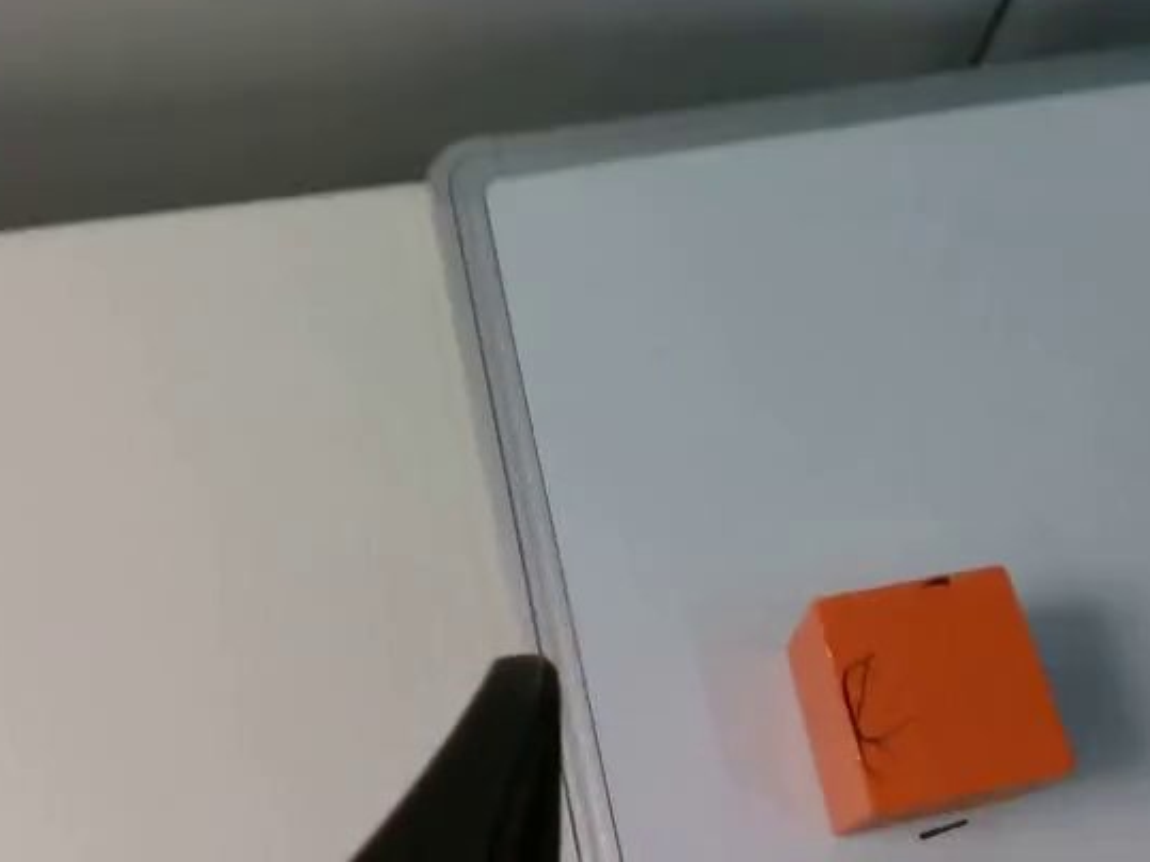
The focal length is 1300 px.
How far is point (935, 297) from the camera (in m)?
0.438
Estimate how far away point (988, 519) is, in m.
0.399
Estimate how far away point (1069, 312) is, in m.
0.437
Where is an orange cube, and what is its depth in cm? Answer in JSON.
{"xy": [933, 698], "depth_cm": 31.7}
